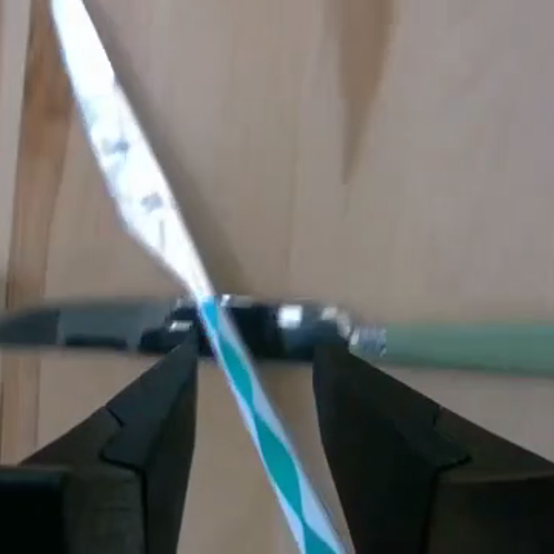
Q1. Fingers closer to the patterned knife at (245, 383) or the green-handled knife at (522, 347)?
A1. It would be the patterned knife.

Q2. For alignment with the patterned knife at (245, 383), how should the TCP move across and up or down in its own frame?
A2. It's 2 mm to the left and 24 mm down.

